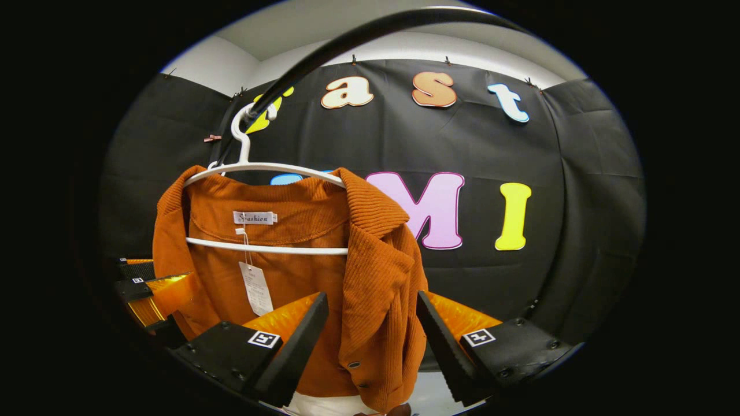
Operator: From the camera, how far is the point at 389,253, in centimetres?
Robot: 16.0 cm
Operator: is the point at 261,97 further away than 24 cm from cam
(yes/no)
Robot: no
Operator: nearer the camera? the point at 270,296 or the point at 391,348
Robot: the point at 391,348
